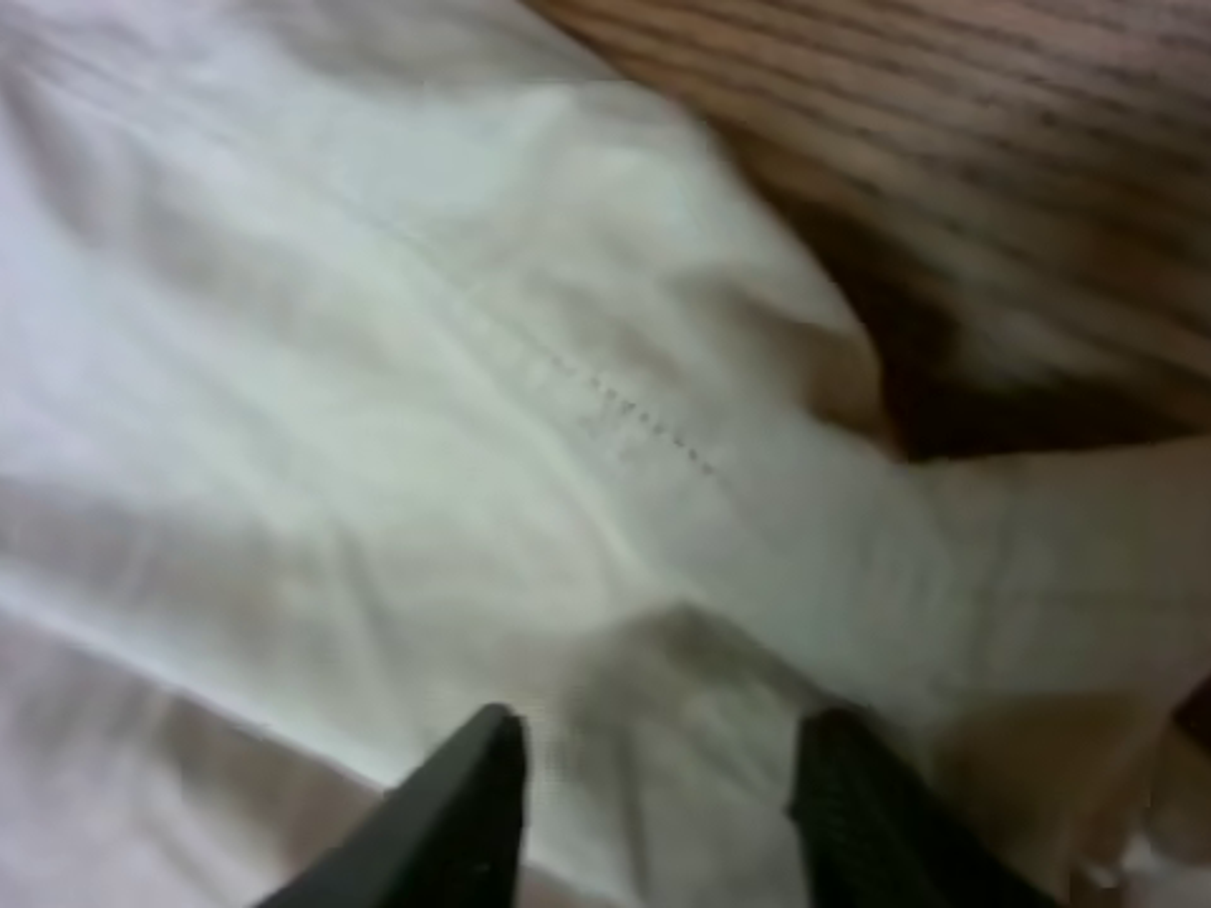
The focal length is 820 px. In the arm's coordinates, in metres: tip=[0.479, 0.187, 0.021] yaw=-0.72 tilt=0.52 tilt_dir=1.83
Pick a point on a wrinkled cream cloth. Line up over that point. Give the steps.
Wrinkled cream cloth: pixel (367, 361)
Where the gripper would land: (714, 691)
Offset right in the picture: about -0.062 m
Offset up in the picture: about 0.043 m
Picture right, in the arm's axes = (cos(yaw), sin(yaw)) = (cos(-0.72), sin(-0.72)) = (0.752, -0.659)
Picture up, in the arm's axes = (-sin(yaw), cos(yaw)) = (0.659, 0.752)
Move = offset right * picture right + offset up * picture up = -0.062 * (0.752, -0.659) + 0.043 * (0.659, 0.752) = (-0.018, 0.073) m
Target = tip + move = (0.479, 0.187) + (-0.018, 0.073) = (0.461, 0.260) m
Distance to move = sqrt((-0.018)^2 + 0.073^2) = 0.075 m
Lined up before the move (within 0.02 m)? 0.075 >= 0.02, so no
